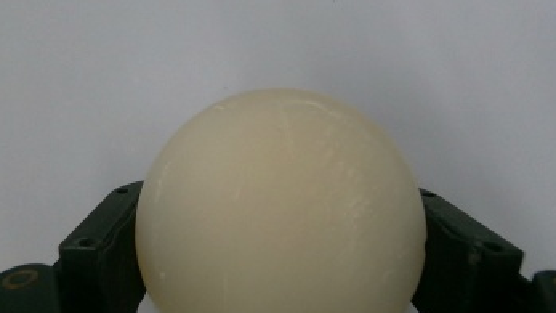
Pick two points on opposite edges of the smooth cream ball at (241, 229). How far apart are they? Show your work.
Physical size ≈ 6.3 cm
Edges: (136, 229), (425, 229)
Apparent size = 425 - 136 = 289 px
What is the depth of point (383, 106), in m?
0.115
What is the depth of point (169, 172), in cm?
7.5
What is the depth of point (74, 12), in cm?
12.3
